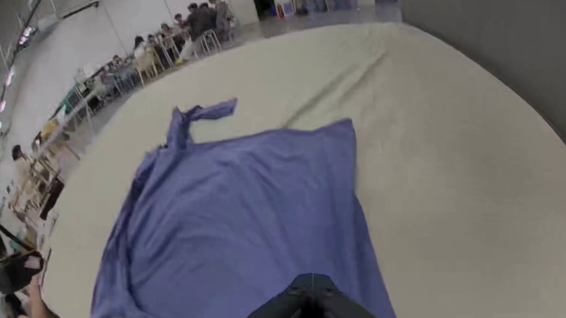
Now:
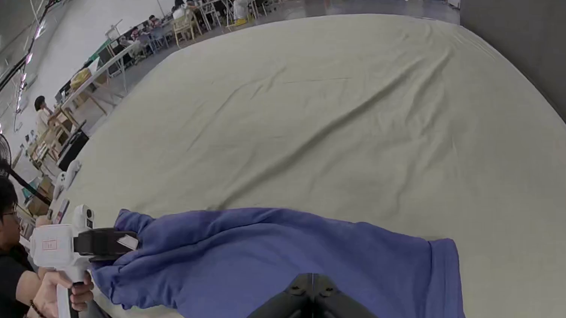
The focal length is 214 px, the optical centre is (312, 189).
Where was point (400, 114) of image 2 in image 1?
[323, 123]
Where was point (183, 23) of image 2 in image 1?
[146, 61]
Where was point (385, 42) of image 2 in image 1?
[320, 54]
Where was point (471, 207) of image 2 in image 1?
[397, 202]
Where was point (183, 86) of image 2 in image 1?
[140, 129]
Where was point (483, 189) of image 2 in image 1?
[413, 180]
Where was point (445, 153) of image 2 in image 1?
[368, 152]
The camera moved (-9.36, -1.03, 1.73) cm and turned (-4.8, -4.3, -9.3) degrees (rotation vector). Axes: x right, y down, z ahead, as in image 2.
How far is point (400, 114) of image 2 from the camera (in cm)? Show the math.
In image 1: (323, 123)
Lens distortion: too large to triangulate
Depth ≈ 37.3 cm
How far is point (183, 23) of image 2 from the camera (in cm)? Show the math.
In image 1: (146, 61)
Lens distortion: too large to triangulate
Depth ≈ 334.2 cm
